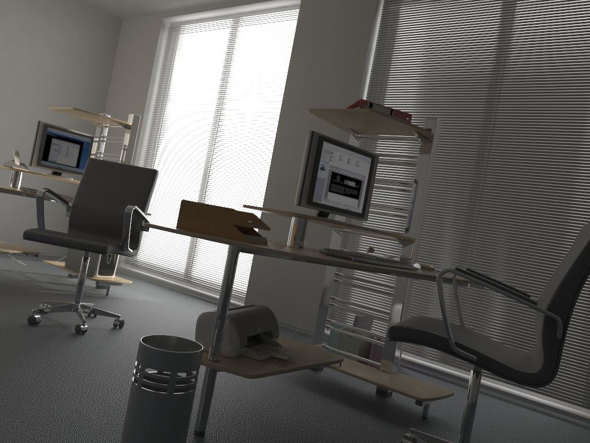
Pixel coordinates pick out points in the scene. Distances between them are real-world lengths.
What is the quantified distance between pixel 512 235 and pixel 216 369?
2376 millimetres

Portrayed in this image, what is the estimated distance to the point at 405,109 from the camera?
3.98 m

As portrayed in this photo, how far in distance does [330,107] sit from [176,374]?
3153 mm

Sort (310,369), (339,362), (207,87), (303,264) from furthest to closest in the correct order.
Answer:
1. (207,87)
2. (303,264)
3. (310,369)
4. (339,362)

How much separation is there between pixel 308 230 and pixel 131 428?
9.27ft

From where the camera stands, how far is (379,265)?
209 centimetres

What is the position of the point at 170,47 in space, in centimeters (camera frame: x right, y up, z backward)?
(-142, 198, -583)

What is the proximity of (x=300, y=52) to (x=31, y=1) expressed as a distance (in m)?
3.12

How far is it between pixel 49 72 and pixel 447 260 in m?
4.78

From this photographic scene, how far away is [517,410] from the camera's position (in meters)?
3.04

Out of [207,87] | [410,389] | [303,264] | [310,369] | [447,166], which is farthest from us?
[207,87]

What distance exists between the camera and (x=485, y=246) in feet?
11.5

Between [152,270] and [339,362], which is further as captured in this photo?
[152,270]

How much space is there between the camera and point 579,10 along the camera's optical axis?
3337 mm

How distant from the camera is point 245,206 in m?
2.45

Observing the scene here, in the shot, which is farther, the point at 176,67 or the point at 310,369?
the point at 176,67

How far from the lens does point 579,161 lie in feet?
10.6

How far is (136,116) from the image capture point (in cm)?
452

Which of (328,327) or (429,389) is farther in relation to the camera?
(328,327)

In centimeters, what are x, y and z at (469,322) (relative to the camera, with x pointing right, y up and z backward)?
(120, -69, -350)

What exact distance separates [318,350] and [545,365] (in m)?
1.02

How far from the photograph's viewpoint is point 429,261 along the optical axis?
3.71 metres

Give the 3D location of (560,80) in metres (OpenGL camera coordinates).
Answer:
(1.74, 0.92, -3.35)
